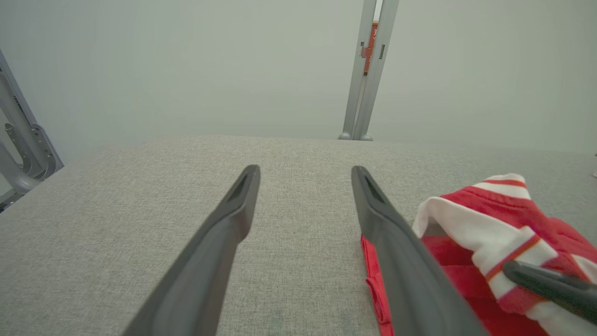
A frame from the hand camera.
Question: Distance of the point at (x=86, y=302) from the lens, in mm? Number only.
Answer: 163

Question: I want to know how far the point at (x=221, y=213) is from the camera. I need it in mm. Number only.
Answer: 78

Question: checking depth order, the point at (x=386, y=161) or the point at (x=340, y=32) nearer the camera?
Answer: point at (x=386, y=161)

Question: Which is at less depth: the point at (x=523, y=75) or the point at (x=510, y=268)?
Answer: point at (x=510, y=268)

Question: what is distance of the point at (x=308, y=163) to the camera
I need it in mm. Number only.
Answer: 329

